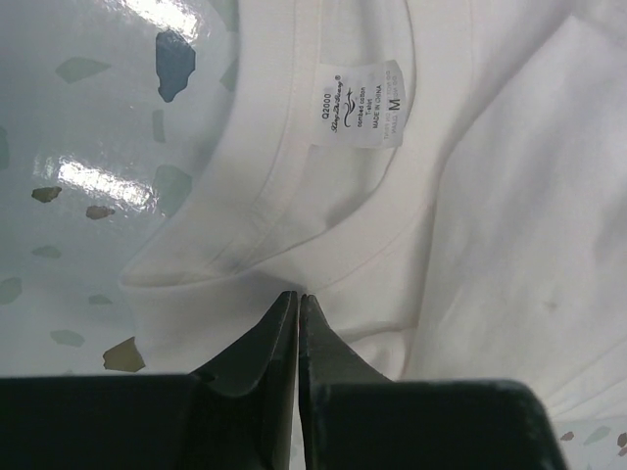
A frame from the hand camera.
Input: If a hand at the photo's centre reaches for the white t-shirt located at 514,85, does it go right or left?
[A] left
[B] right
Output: B
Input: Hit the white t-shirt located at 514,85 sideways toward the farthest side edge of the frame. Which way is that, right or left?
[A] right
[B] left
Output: B
